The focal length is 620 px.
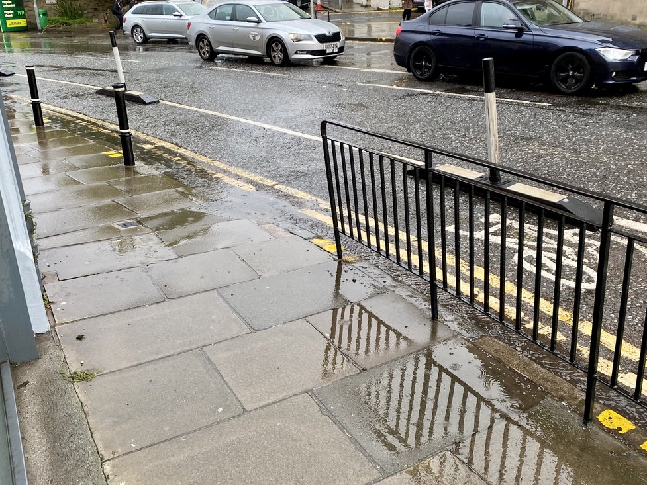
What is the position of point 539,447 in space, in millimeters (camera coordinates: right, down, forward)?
(962, 914, 2753)

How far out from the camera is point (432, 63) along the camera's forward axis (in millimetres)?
12801

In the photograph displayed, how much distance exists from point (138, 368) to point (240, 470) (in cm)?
104

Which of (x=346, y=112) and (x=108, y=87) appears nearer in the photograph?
(x=346, y=112)

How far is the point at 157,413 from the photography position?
9.95ft

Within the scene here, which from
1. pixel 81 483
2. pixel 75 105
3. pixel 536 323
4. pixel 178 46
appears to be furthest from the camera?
pixel 178 46

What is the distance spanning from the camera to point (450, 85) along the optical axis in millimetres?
12386

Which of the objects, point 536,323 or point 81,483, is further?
point 536,323

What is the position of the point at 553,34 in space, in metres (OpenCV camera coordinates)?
(4.01, -3.63, 10.66)

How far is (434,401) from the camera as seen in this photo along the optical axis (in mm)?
3085

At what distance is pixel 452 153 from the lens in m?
3.45

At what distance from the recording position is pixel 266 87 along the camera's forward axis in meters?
13.2

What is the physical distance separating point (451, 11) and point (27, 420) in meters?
11.5

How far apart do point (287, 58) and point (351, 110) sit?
257 inches

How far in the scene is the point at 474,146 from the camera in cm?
779

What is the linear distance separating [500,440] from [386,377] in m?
0.71

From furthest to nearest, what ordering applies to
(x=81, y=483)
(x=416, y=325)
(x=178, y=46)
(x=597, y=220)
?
1. (x=178, y=46)
2. (x=597, y=220)
3. (x=416, y=325)
4. (x=81, y=483)

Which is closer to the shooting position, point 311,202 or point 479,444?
point 479,444

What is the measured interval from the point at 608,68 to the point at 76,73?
1320 cm

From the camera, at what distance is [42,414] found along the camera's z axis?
301 centimetres

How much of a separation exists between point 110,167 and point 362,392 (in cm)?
548

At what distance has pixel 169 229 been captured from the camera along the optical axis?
5.47 m

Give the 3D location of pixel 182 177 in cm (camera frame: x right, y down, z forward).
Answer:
(-164, -76, 717)
